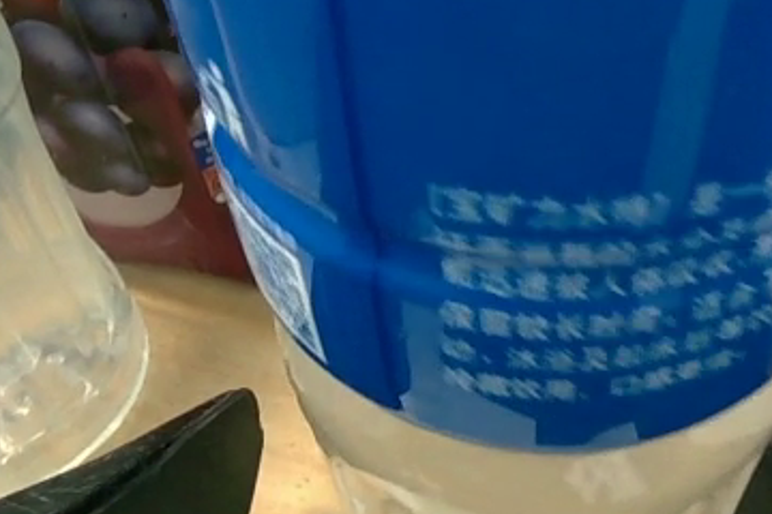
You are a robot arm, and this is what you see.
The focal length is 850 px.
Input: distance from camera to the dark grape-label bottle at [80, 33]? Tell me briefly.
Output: Approximately 0.155 metres.
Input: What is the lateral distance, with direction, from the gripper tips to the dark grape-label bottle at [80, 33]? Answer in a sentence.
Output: That's 0.073 metres to the left.
